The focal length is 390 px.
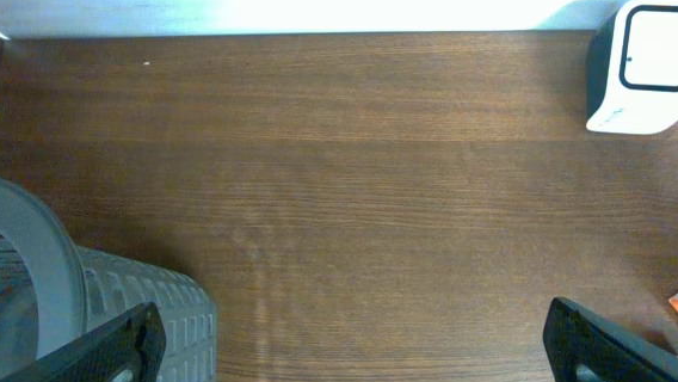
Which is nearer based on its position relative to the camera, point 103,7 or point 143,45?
point 103,7

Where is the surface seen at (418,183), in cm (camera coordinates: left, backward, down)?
(-9.4, -45.3, -0.9)

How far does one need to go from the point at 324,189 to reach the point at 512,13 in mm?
315

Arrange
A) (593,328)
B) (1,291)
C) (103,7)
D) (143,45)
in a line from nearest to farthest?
1. (593,328)
2. (1,291)
3. (103,7)
4. (143,45)

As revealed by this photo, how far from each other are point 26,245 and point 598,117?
1.665ft

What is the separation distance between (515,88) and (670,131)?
18.8 centimetres

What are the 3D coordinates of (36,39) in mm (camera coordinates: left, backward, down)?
(418, -548, -209)

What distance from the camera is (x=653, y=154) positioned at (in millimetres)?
434

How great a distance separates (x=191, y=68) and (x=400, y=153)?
296 millimetres

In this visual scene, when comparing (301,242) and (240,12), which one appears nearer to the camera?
(301,242)

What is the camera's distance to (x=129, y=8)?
49.0 centimetres

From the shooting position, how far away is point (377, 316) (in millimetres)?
423

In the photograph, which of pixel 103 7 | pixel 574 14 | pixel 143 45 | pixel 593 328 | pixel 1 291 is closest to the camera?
pixel 593 328

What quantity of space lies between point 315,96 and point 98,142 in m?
0.283

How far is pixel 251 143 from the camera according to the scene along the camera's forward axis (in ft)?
1.587

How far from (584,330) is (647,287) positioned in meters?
0.439

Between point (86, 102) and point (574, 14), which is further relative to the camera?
point (86, 102)

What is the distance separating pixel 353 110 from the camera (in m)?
0.481

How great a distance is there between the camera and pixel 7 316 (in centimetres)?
39.2

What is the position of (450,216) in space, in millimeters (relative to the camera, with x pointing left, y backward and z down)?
(-128, -441, 29)

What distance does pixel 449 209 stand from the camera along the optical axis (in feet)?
1.452

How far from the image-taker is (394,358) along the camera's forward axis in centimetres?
41.2

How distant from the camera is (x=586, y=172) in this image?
1.434 ft
